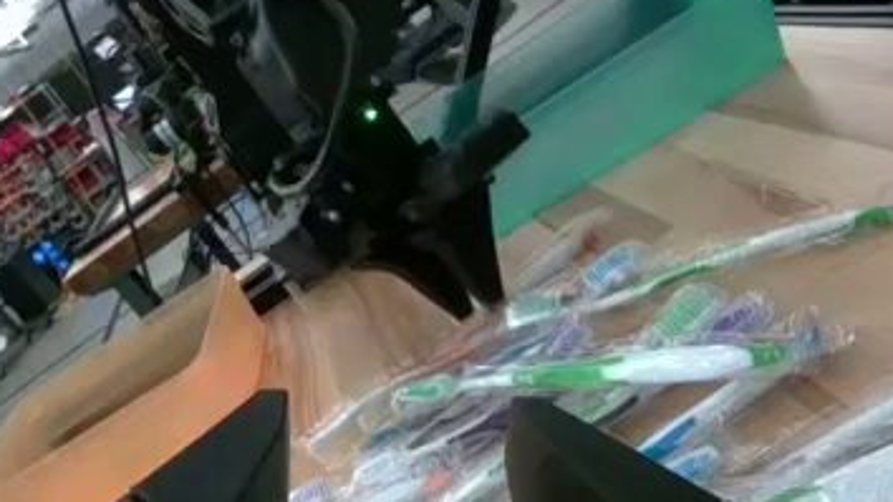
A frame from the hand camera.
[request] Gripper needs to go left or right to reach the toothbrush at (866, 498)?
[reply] right
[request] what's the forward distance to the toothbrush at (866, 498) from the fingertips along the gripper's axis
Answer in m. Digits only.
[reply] 0.116
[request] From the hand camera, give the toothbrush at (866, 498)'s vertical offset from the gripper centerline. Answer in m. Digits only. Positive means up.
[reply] -0.085
